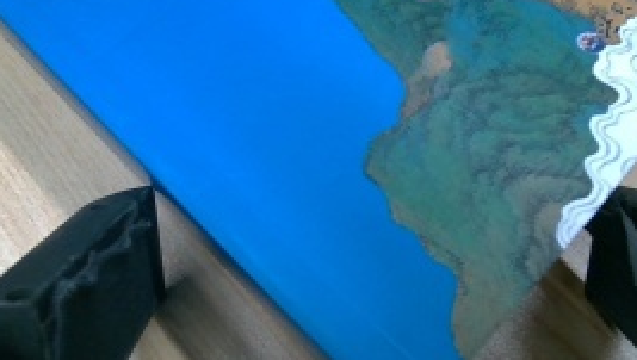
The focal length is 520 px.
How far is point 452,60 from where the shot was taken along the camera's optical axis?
0.085 meters

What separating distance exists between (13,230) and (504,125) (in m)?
0.101

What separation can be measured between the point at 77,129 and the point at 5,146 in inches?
0.64

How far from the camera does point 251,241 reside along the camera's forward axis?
7.7cm

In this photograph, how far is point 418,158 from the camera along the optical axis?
7.8 cm

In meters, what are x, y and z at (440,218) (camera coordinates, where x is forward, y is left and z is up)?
(0.074, -0.017, -0.005)

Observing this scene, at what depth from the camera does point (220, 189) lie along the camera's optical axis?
0.081 metres

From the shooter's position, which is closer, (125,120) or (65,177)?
(125,120)

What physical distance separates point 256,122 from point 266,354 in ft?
0.145

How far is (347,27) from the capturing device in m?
0.089

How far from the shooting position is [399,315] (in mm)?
69

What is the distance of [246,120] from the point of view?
8.4cm

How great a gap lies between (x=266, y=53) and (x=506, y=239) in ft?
0.161

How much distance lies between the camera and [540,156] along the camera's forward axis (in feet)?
0.247

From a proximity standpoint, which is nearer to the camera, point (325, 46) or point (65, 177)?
point (325, 46)

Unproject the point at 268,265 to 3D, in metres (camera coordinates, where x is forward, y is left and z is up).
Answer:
(0.075, 0.007, -0.012)

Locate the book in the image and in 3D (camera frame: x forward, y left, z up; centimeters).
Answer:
[242,44], at (9.0, 1.3, 2.4)
